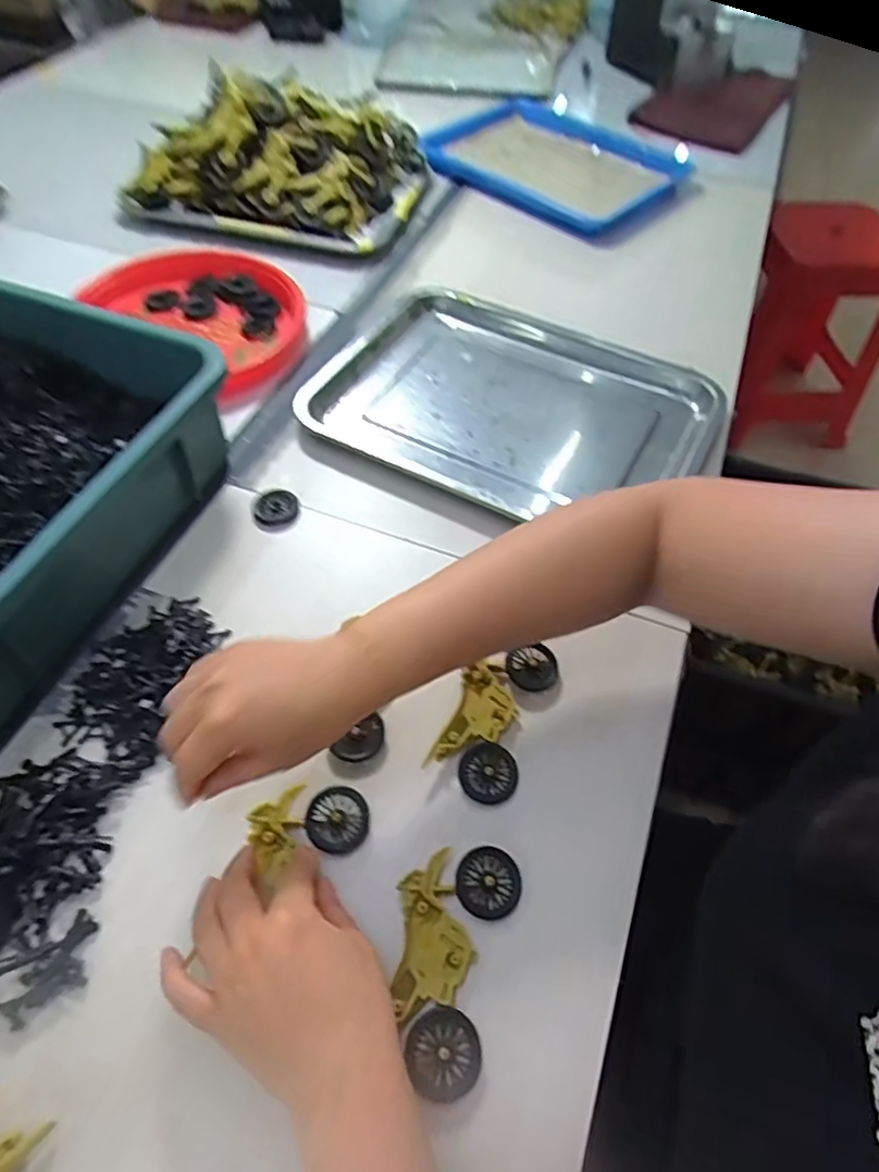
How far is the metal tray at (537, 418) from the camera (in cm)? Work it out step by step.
Endpoints: (334, 356), (692, 475)
True size ≈ 36.5 cm
Size in pixels = √((692 - 334)² + (475 - 356)²) = 377 px
Focal length ≈ 640 px
Depth = focal length × true size / size in pixels = 640 × 36.5 / 377 = 62.0 cm
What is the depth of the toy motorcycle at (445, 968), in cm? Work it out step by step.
Endpoints: (482, 847), (424, 1100)
True size ≈ 14.2 cm
Size in pixels = √((482 - 424)² + (1100 - 847)²) = 260 px
Depth = focal length × true size / size in pixels = 640 × 14.2 / 260 = 35.0 cm
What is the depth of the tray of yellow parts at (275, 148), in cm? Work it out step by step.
Endpoints: (141, 150), (422, 199)
True size ≈ 34.6 cm
Size in pixels = √((422 - 141)² + (199 - 150)²) = 285 px
Depth = focal length × true size / size in pixels = 640 × 34.6 / 285 = 77.7 cm
